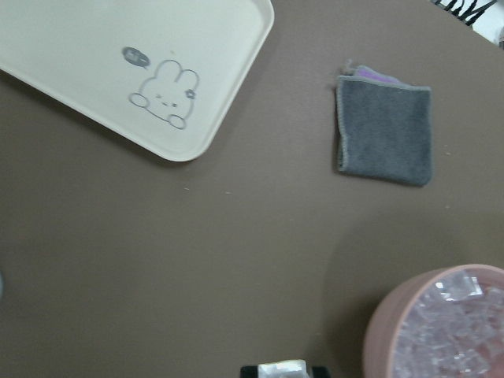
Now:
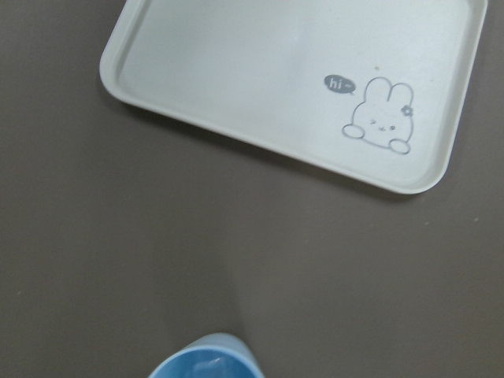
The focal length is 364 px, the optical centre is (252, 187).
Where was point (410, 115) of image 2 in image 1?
[192, 98]
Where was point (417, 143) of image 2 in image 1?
[192, 122]
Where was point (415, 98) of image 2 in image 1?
[199, 85]
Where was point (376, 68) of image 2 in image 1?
[172, 52]
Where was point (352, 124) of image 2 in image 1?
[139, 93]
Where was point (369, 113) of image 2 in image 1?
[157, 88]
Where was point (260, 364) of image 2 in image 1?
[2, 287]
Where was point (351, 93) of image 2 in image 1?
[144, 67]
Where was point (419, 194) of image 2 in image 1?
[183, 163]
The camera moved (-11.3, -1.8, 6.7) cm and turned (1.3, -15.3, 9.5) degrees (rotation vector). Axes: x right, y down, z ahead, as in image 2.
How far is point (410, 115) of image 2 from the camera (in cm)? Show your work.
Same point in image 1: (192, 98)
Lens distortion: small
Without the rotation = (192, 98) rotated by (-1.3, 15.3, -9.5) degrees = (277, 111)
Shift in x = 277 − 410 = -133 px
Pixels from centre = 277 − 252 = 25 px
Depth = (focal length × move right − pixels from centre × move ahead) ÷ shift = (364 × (-11.3) − 25 × 6.7) ÷ (-133) = (-4113.2 − 167.5) ÷ (-133) = -4280.7 ÷ (-133) = 32.2 cm
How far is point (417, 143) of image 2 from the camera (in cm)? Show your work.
Same point in image 1: (192, 122)
Lens distortion: small
Without the rotation = (192, 122) rotated by (-1.3, 15.3, -9.5) degrees = (280, 134)
Shift in x = 280 − 417 = -137 px
Pixels from centre = 280 − 252 = 28 px
Depth = (focal length × move right − pixels from centre × move ahead) ÷ shift = (364 × (-11.3) − 28 × 6.7) ÷ (-137) = (-4113.2 − 187.6) ÷ (-137) = -4300.8 ÷ (-137) = 31.4 cm
